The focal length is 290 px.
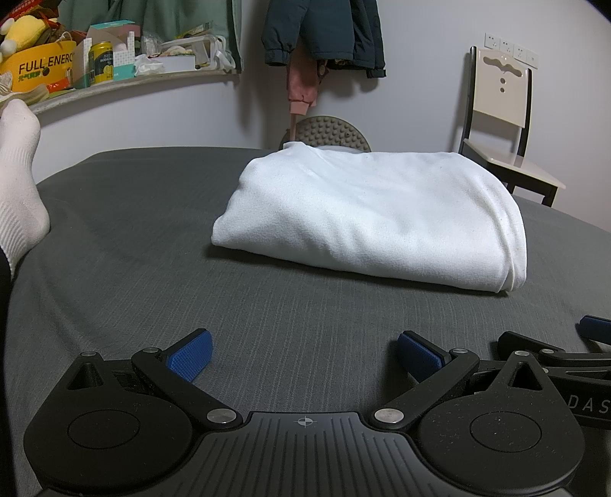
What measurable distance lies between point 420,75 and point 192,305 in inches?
56.25

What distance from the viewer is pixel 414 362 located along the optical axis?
11.8 cm

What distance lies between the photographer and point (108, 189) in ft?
1.000

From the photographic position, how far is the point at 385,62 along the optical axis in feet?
3.491

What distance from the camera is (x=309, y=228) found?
0.182m

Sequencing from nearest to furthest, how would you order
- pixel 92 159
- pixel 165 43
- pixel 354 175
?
pixel 354 175
pixel 92 159
pixel 165 43

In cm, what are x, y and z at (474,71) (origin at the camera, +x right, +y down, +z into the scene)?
(77.9, -89.1, 92.1)

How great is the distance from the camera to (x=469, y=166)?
8.23 inches

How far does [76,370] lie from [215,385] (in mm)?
66

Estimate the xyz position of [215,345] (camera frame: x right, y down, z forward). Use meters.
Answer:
(-0.045, 0.041, 0.140)

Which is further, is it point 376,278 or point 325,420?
point 376,278

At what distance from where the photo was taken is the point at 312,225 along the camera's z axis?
0.181 m

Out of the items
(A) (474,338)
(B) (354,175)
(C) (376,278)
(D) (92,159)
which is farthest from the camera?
(D) (92,159)

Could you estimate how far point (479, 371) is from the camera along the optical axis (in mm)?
84

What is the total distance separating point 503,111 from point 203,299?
148.0 cm

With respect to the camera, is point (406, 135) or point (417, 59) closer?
point (417, 59)

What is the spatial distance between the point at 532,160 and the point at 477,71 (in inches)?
21.80

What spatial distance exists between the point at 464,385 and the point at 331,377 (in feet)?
0.211

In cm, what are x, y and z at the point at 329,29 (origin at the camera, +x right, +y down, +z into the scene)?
(9.0, -82.9, 75.6)

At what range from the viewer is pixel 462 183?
0.651 feet

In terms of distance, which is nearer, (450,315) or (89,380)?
(89,380)

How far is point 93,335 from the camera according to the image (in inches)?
5.32

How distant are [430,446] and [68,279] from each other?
247 mm
